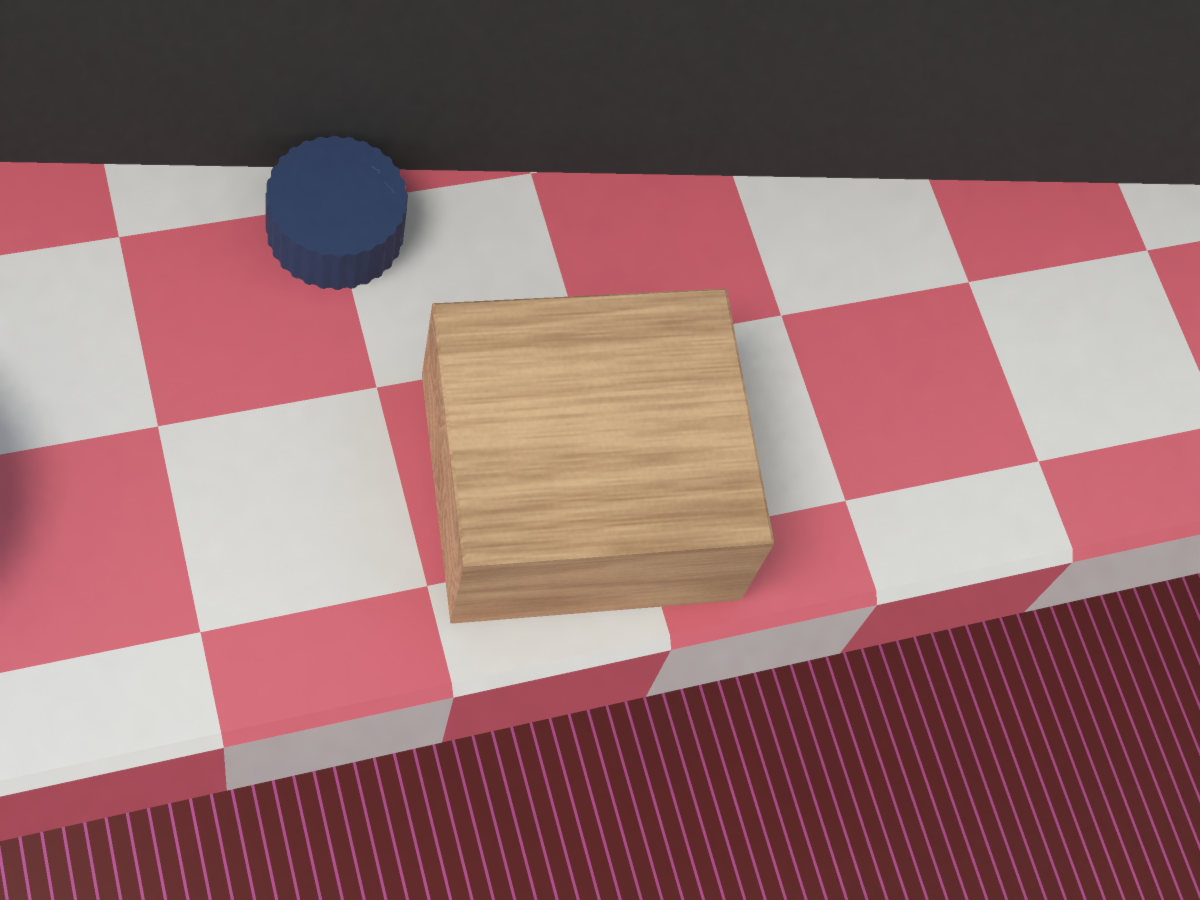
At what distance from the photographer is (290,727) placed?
32.9 cm

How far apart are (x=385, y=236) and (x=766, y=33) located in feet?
0.249

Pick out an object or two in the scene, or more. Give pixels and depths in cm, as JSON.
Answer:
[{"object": "cap", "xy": [335, 212], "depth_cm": 35.6}]

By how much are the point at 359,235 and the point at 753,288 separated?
0.075 meters

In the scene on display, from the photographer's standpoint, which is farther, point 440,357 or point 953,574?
point 953,574

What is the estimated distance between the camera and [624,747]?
1205mm

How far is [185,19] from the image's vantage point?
0.330 m

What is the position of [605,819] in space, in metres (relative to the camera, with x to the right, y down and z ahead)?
(0.003, 0.219, 1.185)

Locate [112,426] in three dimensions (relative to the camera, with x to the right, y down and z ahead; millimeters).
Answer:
(-84, -4, 345)

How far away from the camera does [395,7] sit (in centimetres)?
33.2

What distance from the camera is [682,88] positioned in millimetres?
359

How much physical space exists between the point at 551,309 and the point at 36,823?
12.3 cm

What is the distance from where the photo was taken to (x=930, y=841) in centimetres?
120.9

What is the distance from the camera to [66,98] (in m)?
0.348

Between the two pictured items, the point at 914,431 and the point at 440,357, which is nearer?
the point at 440,357

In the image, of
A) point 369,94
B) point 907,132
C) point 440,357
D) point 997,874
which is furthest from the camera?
point 997,874

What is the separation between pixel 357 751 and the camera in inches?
13.77
